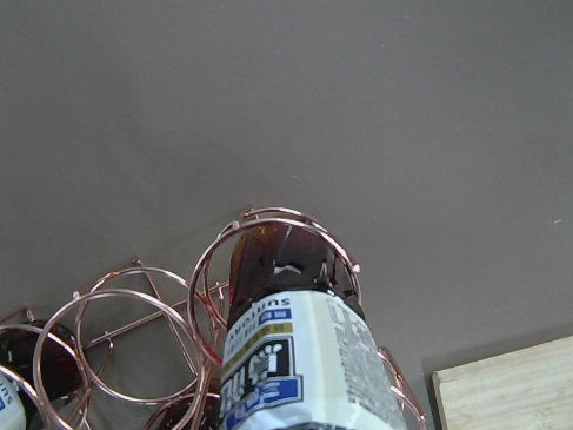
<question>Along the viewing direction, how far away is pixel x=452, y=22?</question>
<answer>36.1 centimeters</answer>
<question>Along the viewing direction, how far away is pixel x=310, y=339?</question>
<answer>18.2 centimeters</answer>
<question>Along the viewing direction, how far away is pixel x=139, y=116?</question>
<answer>36.0 centimeters</answer>
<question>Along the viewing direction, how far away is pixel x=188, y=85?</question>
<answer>35.8 centimeters</answer>
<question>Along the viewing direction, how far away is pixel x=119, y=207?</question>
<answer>37.0 centimeters</answer>
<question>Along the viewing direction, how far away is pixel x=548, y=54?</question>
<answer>36.9 centimeters</answer>
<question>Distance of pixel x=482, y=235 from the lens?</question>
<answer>38.9 centimeters</answer>
